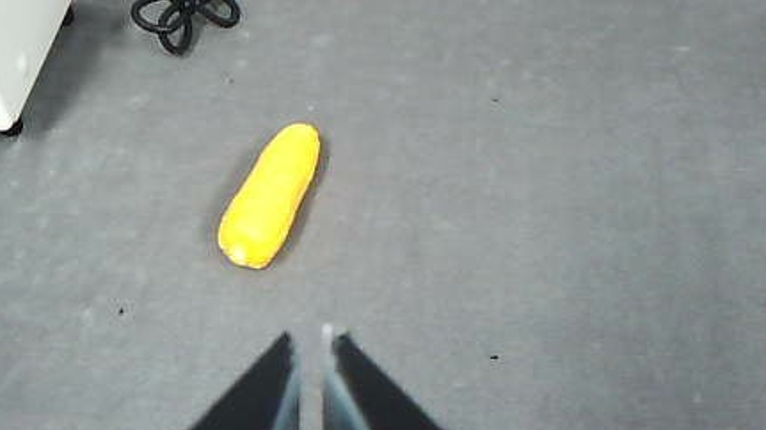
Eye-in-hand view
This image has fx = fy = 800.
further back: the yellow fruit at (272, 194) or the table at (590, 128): the table
